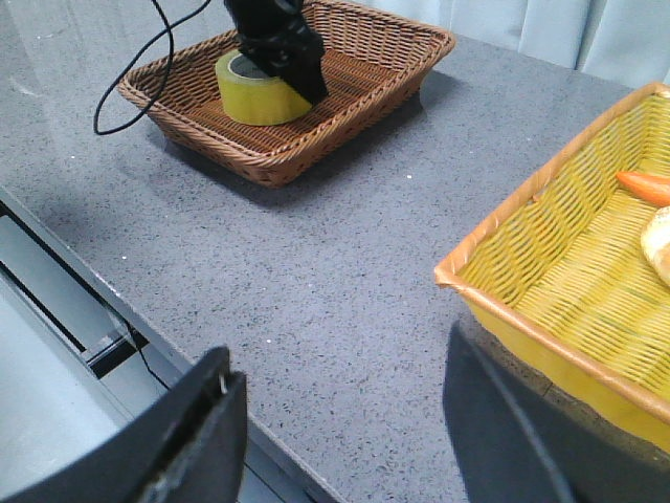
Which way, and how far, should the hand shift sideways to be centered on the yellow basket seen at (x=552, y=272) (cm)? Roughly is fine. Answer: Right by 17 centimeters.
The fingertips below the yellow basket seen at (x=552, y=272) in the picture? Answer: Yes.
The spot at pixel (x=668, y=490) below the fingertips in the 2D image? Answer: Yes.
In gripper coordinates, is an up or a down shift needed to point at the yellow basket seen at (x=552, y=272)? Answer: Down.
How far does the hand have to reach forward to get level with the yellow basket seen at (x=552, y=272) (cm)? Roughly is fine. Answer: 29 centimeters.
